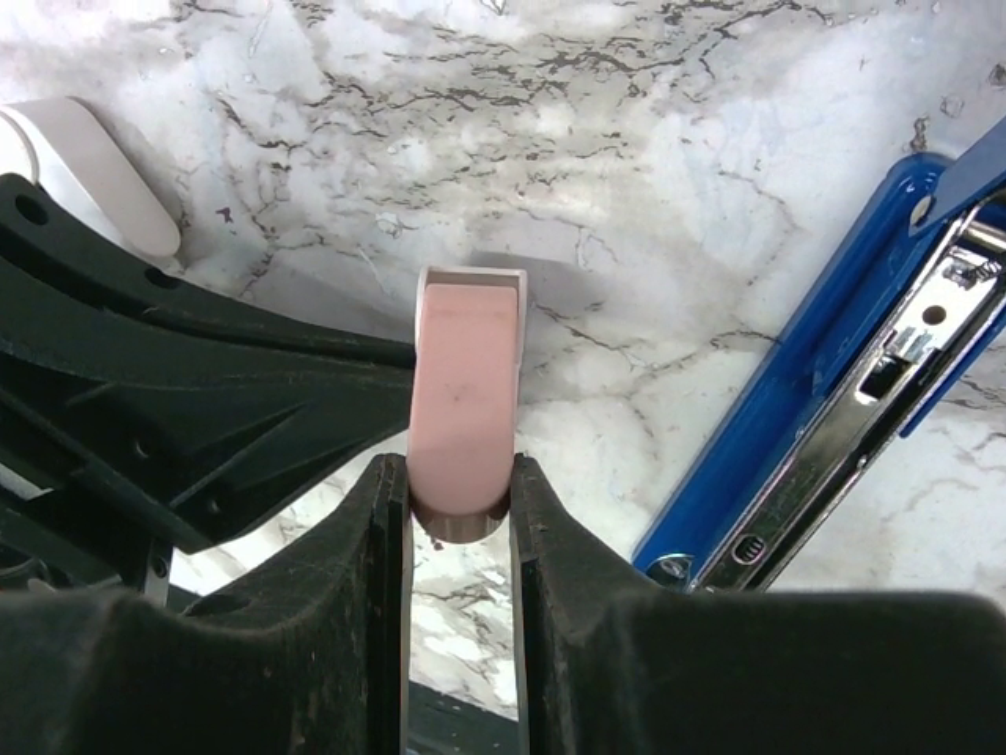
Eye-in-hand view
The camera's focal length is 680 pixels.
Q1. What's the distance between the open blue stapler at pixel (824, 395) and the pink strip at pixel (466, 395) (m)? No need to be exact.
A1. 0.08

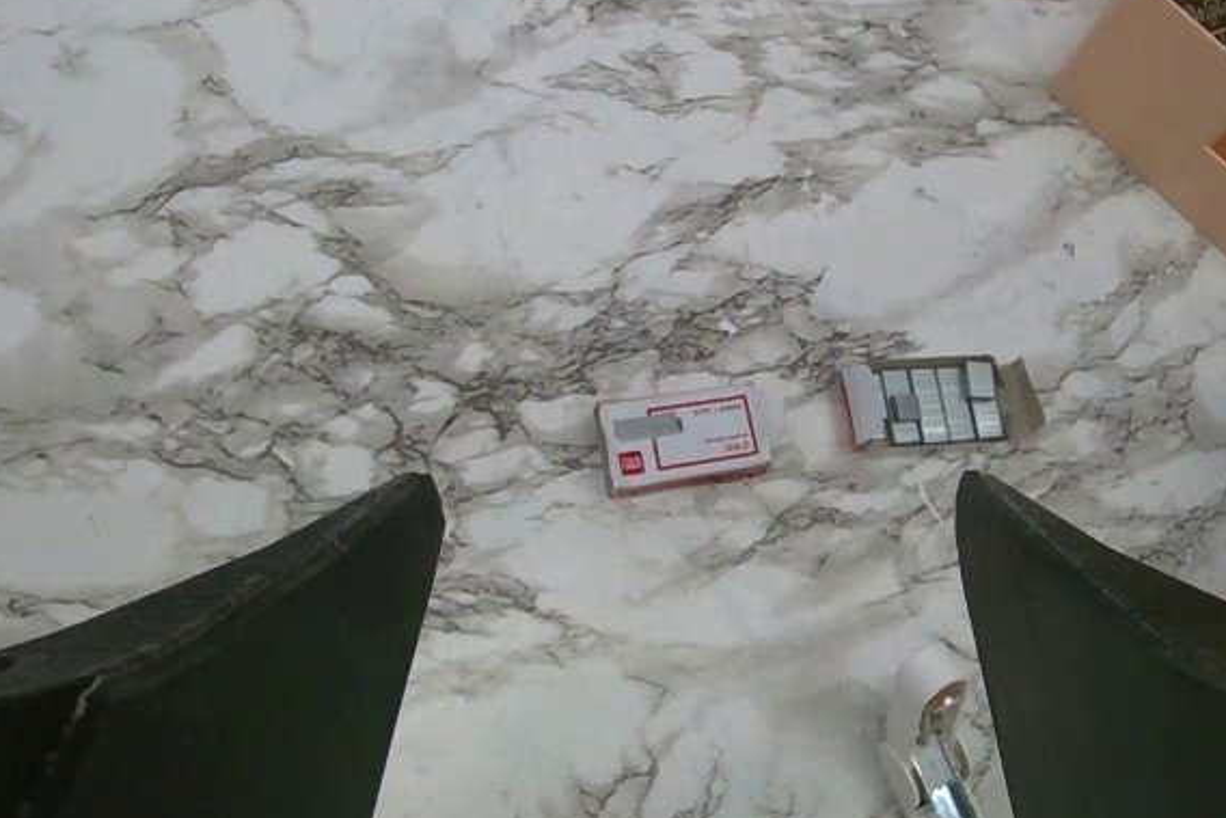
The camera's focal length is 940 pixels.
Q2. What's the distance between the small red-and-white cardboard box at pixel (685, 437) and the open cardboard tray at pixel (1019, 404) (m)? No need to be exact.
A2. 0.16

